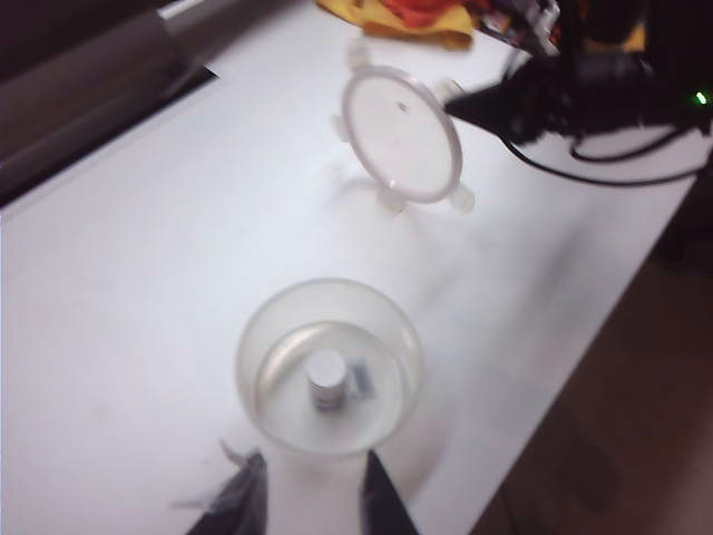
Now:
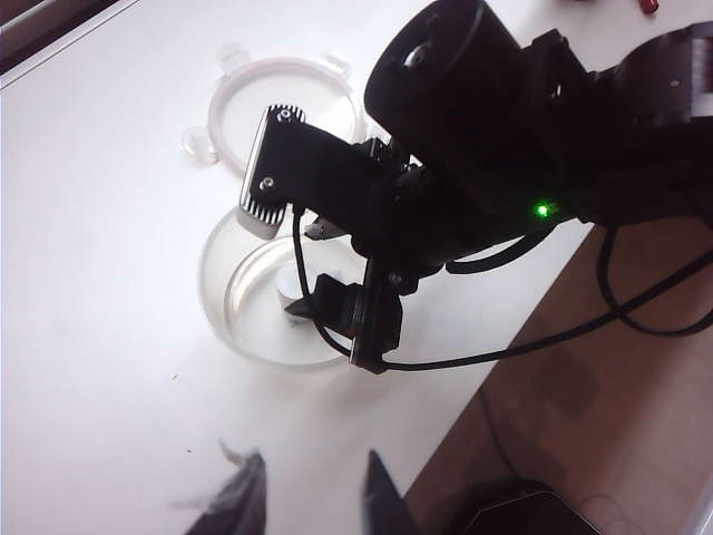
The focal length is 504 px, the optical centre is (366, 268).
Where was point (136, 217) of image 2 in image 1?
[178, 300]
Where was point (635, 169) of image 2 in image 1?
moved
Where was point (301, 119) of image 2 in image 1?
moved
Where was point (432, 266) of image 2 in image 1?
moved
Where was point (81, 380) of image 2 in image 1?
[114, 458]
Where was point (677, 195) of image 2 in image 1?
moved
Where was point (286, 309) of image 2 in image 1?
[314, 396]
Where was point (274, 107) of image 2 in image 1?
moved
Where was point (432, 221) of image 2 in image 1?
moved
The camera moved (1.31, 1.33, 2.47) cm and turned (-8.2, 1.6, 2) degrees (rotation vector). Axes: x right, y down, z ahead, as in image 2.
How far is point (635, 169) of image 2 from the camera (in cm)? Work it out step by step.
In image 1: it moved, so can't triangulate
Estimated depth ≈ 18.8 cm
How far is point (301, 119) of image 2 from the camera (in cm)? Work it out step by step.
In image 1: it moved, so can't triangulate
Estimated depth ≈ 27.2 cm
